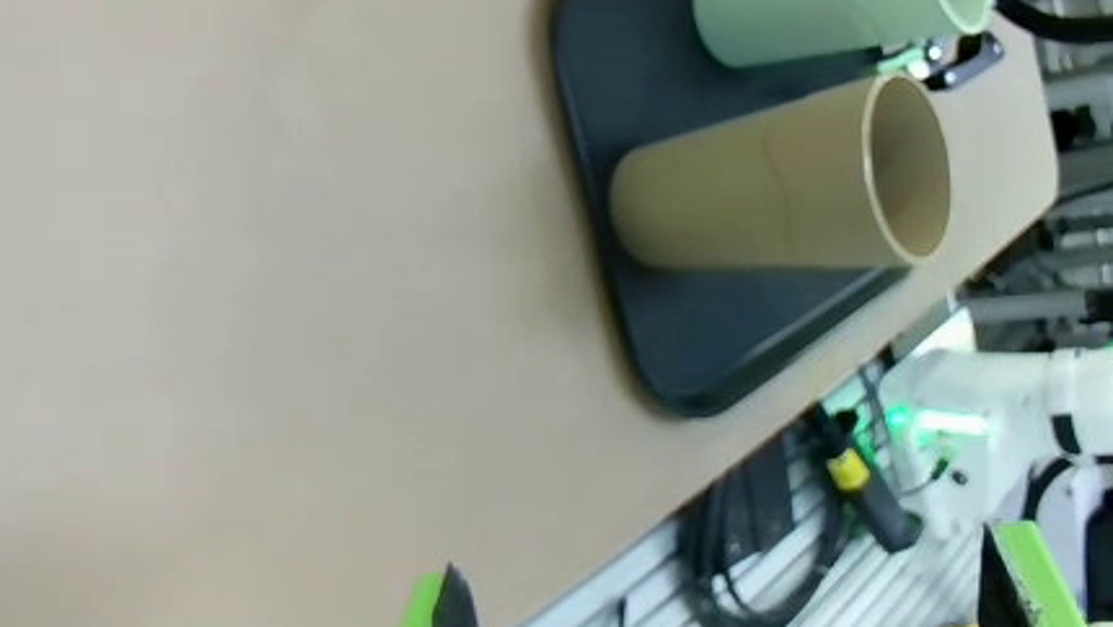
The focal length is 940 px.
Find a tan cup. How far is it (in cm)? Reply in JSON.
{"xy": [832, 180], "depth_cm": 38.4}
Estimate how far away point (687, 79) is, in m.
0.546
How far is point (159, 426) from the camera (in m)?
0.300
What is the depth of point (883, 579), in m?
0.936
